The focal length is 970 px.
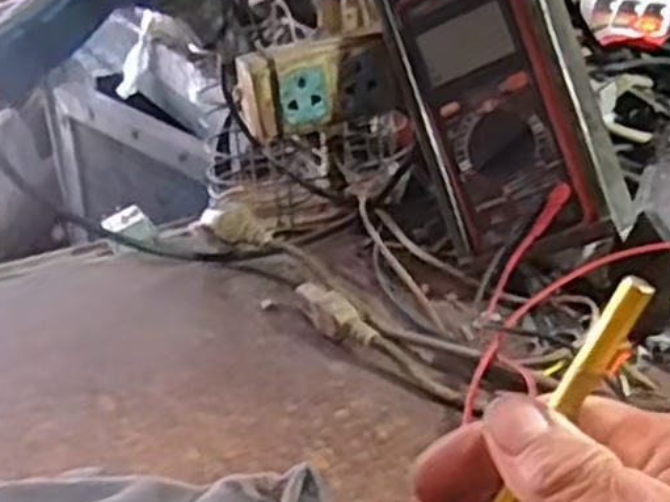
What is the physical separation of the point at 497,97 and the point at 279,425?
24.3 centimetres

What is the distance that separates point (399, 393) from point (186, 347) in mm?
131

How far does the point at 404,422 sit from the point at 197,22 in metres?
0.306

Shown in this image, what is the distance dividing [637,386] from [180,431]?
255mm

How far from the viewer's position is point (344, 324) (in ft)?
1.880

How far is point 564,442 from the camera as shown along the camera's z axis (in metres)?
0.246

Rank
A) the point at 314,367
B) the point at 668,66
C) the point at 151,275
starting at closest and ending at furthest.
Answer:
the point at 314,367
the point at 151,275
the point at 668,66

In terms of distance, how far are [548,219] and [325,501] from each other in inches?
9.11

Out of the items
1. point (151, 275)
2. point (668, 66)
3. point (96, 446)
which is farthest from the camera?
point (668, 66)

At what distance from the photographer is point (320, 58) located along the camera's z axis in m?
0.629

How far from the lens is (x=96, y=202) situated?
1.236 metres

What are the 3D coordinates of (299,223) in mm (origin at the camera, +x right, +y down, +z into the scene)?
(-24, -20, 709)

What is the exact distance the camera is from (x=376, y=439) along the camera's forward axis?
1.643ft

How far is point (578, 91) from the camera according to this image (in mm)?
577

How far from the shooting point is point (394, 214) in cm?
72.5

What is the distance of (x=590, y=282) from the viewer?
0.622m

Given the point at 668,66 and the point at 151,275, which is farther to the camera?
the point at 668,66

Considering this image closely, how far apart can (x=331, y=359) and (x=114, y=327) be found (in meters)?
0.132

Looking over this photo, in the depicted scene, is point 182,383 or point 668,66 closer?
point 182,383

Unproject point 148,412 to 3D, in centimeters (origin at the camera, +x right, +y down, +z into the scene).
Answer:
(-9.7, 8.5, 52.5)

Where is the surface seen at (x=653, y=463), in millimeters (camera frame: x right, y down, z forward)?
(80, 54, 236)

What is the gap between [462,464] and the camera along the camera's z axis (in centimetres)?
27.5

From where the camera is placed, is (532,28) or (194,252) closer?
(532,28)
